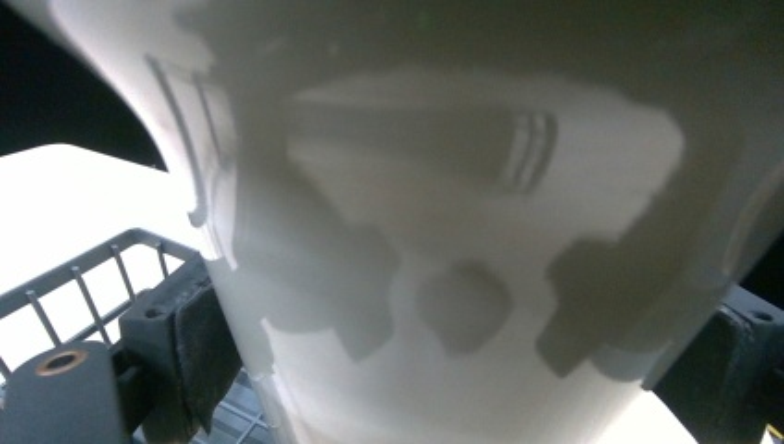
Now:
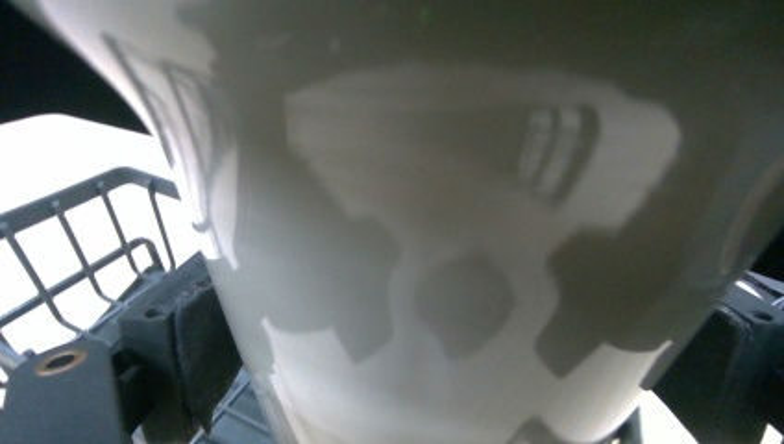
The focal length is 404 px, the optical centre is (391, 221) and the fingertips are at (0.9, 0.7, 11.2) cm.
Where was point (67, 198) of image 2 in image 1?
[85, 262]
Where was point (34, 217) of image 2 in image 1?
[56, 282]
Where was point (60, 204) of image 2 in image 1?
[78, 268]
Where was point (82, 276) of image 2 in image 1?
[93, 330]
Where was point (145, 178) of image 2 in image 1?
[155, 240]
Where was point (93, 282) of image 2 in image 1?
[103, 333]
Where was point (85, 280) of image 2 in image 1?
[96, 333]
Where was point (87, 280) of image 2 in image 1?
[98, 333]
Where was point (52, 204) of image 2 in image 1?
[72, 268]
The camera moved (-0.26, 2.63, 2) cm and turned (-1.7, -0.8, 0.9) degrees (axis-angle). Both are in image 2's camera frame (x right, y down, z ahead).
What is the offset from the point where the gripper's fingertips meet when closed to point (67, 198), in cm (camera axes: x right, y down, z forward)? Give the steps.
In image 1: (85, 262)
Lens distortion: small
Corrected for the turn = (85, 262) rotated by (1.7, 0.8, -0.9) degrees = (95, 254)
Disparity in y = 254 − 198 = 56 px
Pixels from centre = 254 − 221 = 33 px
Depth = (focal length × move down − pixels from centre × move ahead) ÷ disparity = (404 × 2.63 − 33 × 2) ÷ 56 = (1062.52 − 66) ÷ 56 = 996.52 ÷ 56 = 17.8 cm
Right of the camera ≈ -14.5 cm
Down from the camera ≈ -1.0 cm
Offset = (right, down, depth) − fingertips = (-14.5, -1.0, 17.8) − (0.9, 0.7, 11.2) = (-15.4, -1.7, 6.6) cm
Would the fingertips close on that exact spot? no
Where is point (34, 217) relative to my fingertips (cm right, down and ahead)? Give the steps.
In image 1: (56, 282)
Lens distortion: small
Corrected for the turn = (56, 282) rotated by (1.7, 0.8, -0.9) degrees = (68, 274)
Disparity in y = 274 − 217 = 57 px
Pixels from centre = 274 − 221 = 53 px
Depth = (focal length × move down − pixels from centre × move ahead) ÷ disparity = (404 × 2.63 − 53 × 2) ÷ 57 = (1062.52 − 106) ÷ 57 = 956.52 ÷ 57 = 16.8 cm
Right of the camera ≈ -15.1 cm
Down from the camera ≈ -0.2 cm
Offset = (right, down, depth) − fingertips = (-15.1, -0.2, 16.8) − (0.9, 0.7, 11.2) = (-16.0, -0.9, 5.6) cm
Would the fingertips close on that exact spot? no
